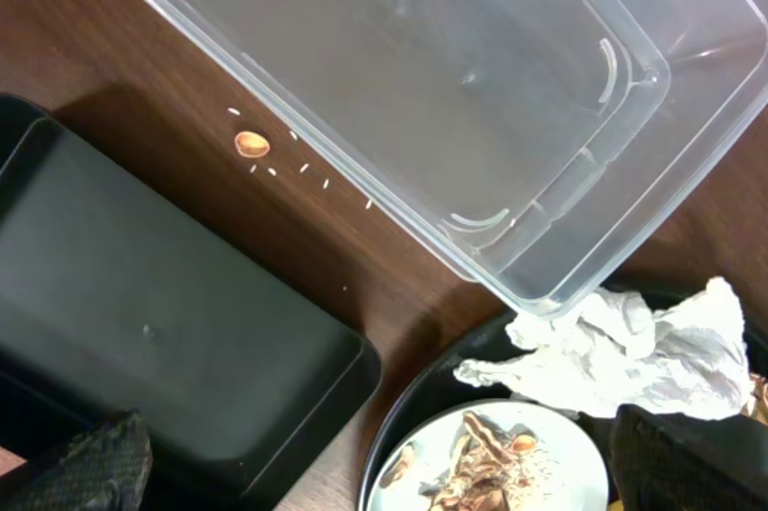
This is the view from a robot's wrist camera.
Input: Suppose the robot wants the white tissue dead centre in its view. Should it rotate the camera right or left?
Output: Right.
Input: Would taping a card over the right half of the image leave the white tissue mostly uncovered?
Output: No.
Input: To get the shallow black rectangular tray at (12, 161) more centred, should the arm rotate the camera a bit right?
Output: No.
